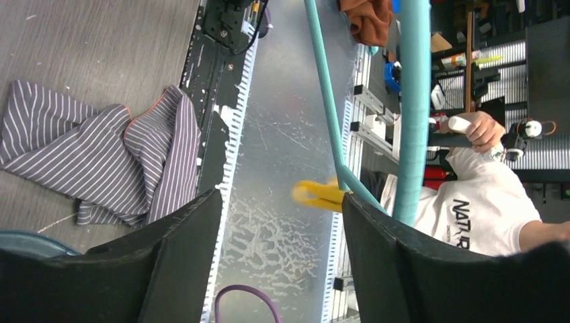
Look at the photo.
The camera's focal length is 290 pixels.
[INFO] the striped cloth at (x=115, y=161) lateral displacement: Left by 7.8 in.
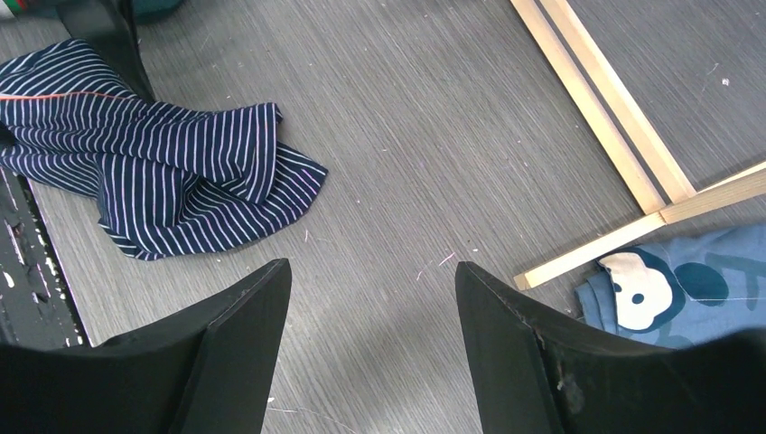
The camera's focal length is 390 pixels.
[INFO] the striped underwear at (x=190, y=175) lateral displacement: Left by 5.3 in.
